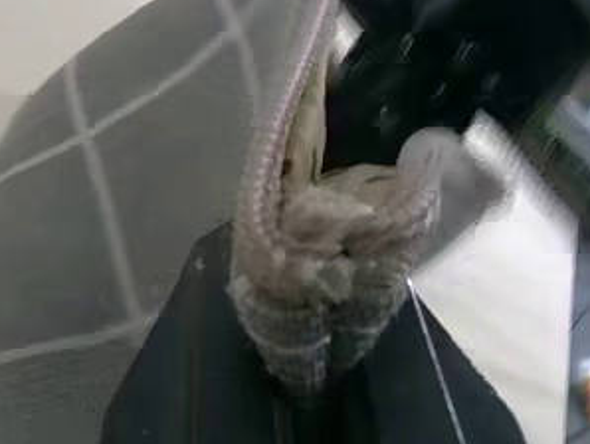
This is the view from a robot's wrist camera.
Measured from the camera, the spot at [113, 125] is 5.8 inches away.
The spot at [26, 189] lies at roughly 5.9 inches from the camera.
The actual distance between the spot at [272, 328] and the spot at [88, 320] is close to 2.4 inches.
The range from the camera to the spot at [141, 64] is 6.1 inches.
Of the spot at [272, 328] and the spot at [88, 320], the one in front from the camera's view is the spot at [272, 328].
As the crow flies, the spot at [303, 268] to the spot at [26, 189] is 4.1 inches.
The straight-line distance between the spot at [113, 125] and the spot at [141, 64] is 0.7 inches.
